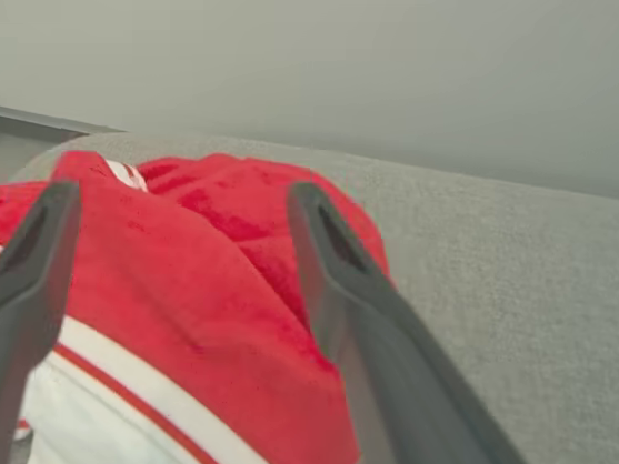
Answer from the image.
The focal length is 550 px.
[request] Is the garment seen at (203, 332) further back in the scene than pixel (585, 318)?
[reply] No.
